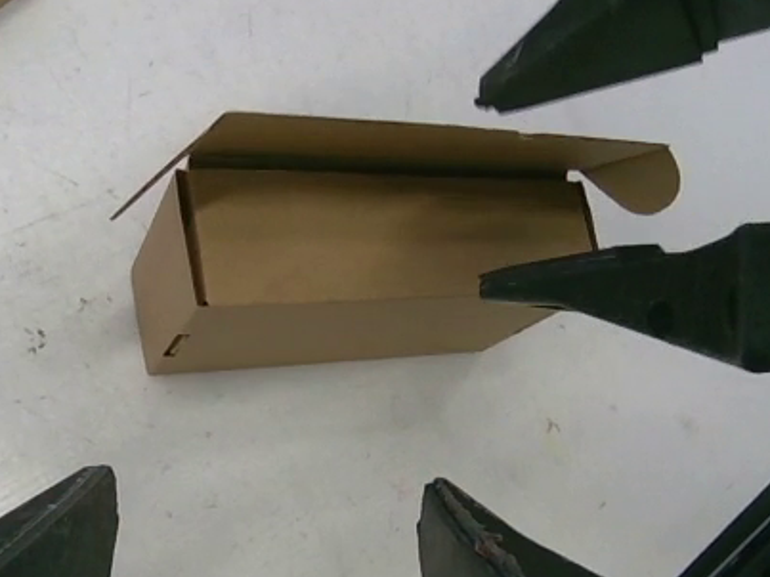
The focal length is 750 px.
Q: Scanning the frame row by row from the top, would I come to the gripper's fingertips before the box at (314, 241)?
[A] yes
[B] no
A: B
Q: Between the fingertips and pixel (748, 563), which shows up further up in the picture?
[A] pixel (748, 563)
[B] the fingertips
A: B
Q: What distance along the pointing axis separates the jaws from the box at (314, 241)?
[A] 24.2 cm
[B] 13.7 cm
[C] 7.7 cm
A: B
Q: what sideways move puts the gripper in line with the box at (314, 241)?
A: 1.2 cm right.
